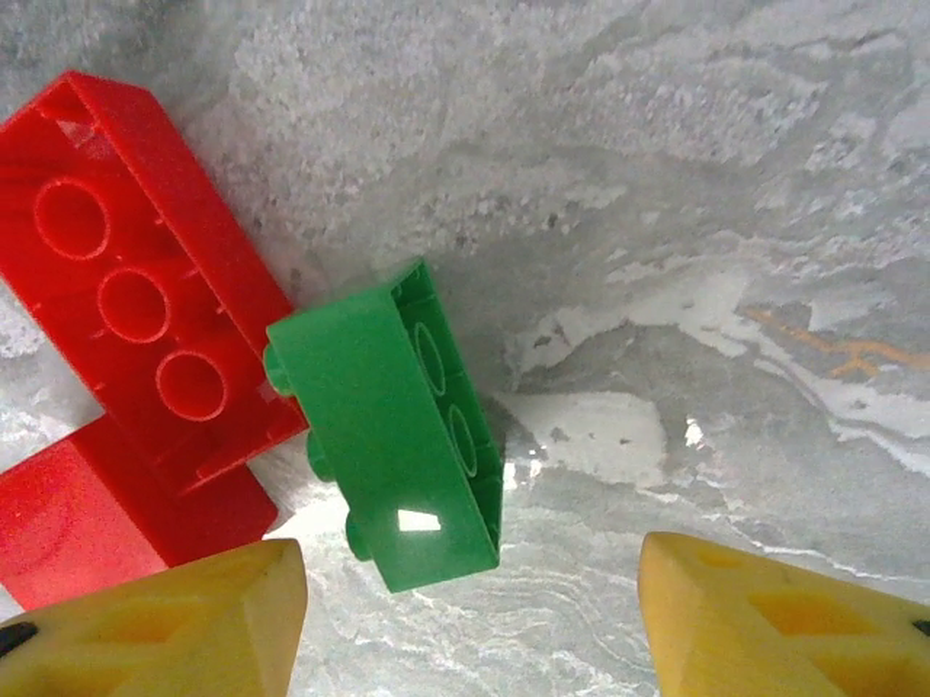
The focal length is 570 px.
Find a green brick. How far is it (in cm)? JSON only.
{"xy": [385, 436], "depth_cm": 8.4}
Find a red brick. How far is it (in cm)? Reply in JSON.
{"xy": [138, 291], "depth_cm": 9.4}
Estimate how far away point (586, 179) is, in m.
0.101
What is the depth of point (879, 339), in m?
0.104
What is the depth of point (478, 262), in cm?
10.7
